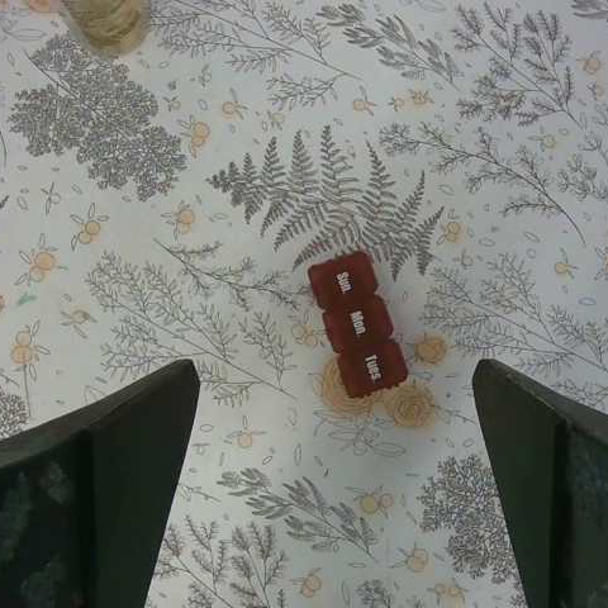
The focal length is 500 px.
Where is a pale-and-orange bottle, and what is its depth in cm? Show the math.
Position in the image: (105, 18)
Opposite edges: (70, 27), (146, 27)
Span in the image = 146 - 70 = 76 px
Actual span ≈ 4.6 cm
Depth = focal length · actual span / span in the image = 500 · 4.6 / 76 = 30.3 cm
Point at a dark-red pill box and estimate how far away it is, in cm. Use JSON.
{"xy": [355, 324], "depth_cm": 30.3}
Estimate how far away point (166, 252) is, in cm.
32.3
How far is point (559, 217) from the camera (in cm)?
34.1
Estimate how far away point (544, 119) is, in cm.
34.7
